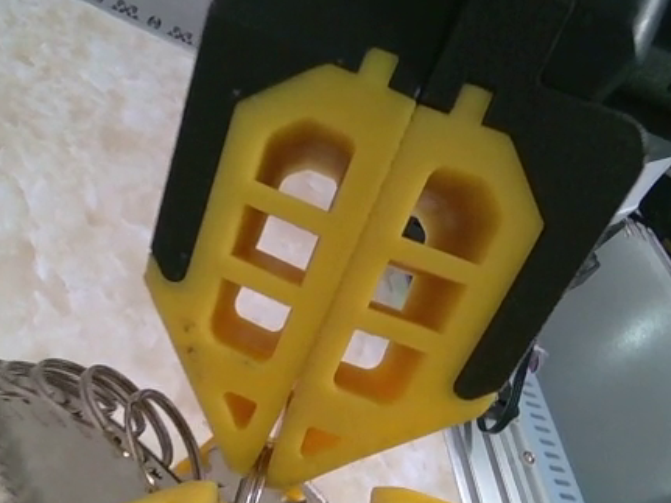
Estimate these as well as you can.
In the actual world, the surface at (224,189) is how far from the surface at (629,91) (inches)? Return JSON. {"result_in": 2.8}
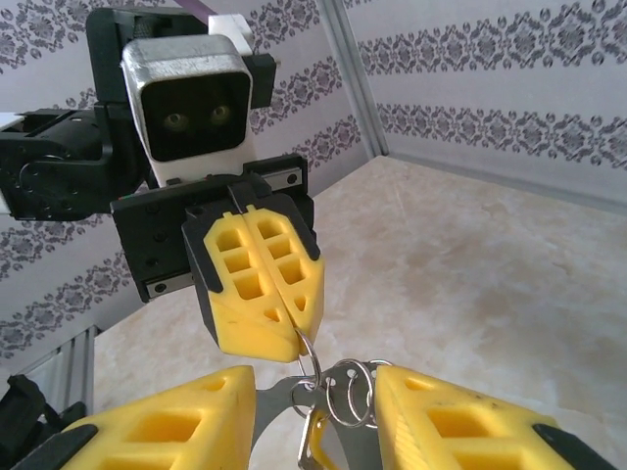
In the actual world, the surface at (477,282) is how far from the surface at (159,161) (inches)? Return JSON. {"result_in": 16.7}
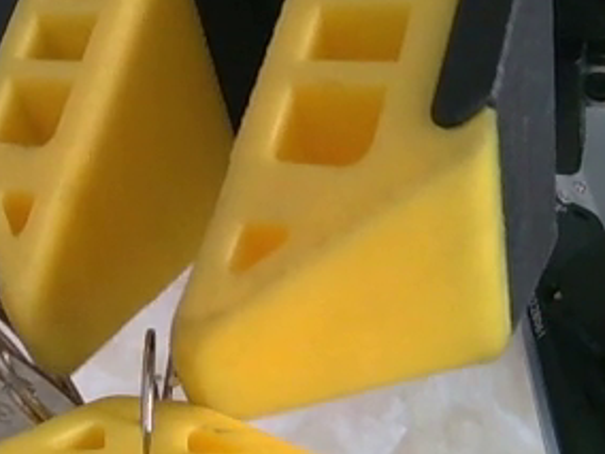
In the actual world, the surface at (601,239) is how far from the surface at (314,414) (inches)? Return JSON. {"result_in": 7.6}
